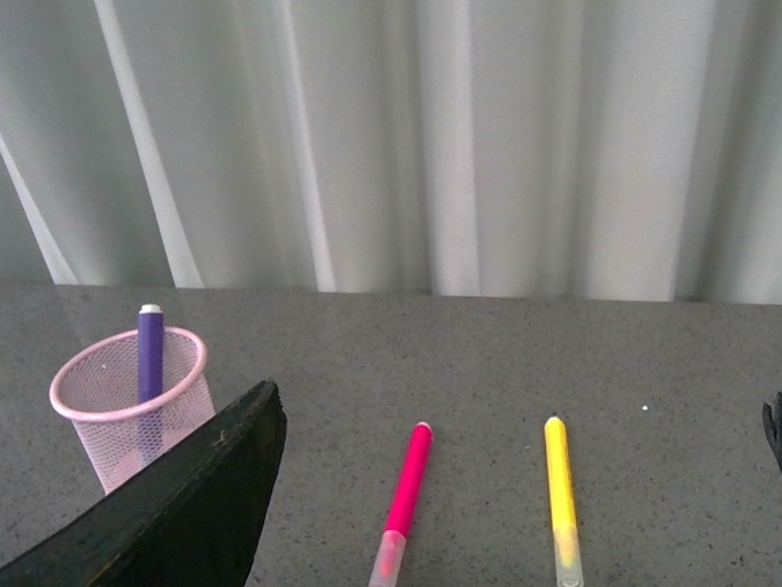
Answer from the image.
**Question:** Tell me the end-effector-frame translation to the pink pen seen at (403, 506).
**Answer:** 0.054 metres left, then 0.261 metres down, then 0.177 metres forward

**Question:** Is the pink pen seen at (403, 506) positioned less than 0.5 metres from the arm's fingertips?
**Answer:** yes

